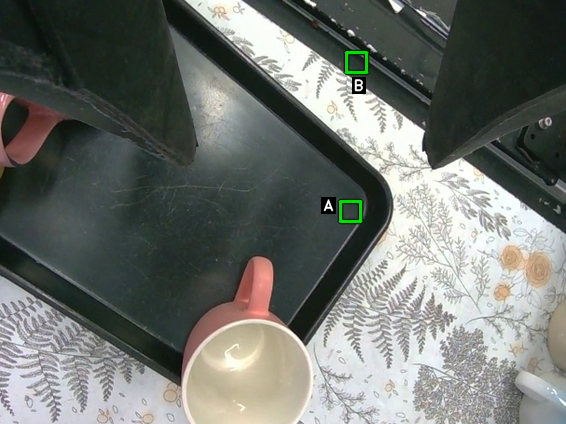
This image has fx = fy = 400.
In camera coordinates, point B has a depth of 0.39m.
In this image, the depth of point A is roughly 0.38m.
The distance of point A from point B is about 0.14m.
